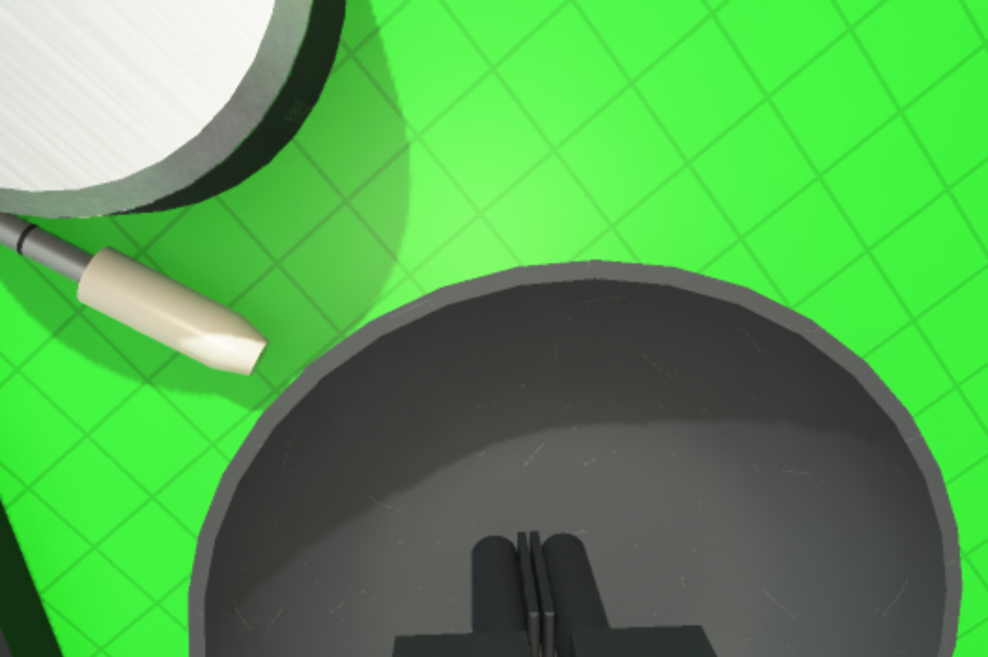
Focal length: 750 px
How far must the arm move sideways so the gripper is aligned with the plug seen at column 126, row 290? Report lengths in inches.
Estimate: 3 in left.
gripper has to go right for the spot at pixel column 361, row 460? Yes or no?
no
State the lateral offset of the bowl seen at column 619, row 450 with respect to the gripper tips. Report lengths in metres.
It comes to 0.02 m right.
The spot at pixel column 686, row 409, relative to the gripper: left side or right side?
I'm going with right.
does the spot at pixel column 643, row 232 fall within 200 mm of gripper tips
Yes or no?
yes
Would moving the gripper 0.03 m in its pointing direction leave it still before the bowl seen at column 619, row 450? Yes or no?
no
